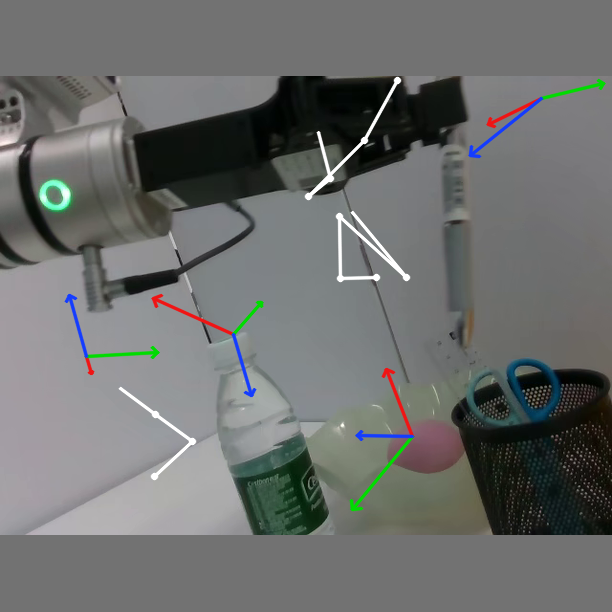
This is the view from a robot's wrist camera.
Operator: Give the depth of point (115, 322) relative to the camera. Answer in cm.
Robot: about 86.7 cm
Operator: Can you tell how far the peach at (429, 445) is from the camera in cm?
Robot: about 45.8 cm
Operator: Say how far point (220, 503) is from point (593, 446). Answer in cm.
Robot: about 43.3 cm
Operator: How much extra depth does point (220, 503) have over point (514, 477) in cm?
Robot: about 32.6 cm
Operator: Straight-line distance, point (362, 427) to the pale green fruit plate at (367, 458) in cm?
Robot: about 3.4 cm
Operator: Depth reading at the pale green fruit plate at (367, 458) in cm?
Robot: about 55.0 cm
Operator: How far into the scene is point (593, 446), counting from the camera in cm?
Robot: about 28.3 cm
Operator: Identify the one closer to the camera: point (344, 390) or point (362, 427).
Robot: point (362, 427)
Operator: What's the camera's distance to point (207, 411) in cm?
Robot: about 93.3 cm
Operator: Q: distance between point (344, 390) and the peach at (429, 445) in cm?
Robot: about 28.3 cm
